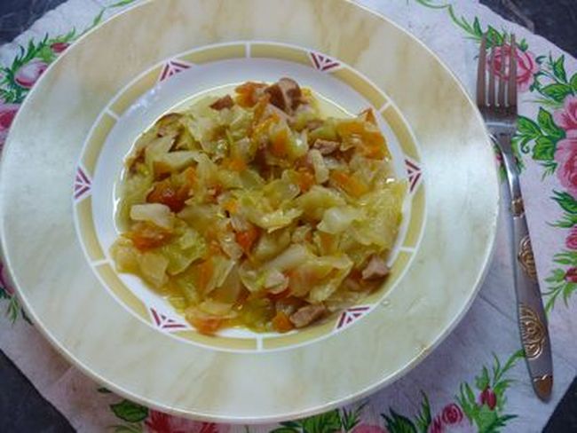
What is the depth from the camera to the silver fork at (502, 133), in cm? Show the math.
Edges: (495, 45), (537, 396)
Actual size across the view ≈ 18.0 cm
Size in pixels = √((537 − 495)² + (396 − 45)²) = 354 px
Focal length ≈ 550 px
Distance = focal length × actual size / size in pixels = 550 × 18.0 / 354 = 28.0 cm
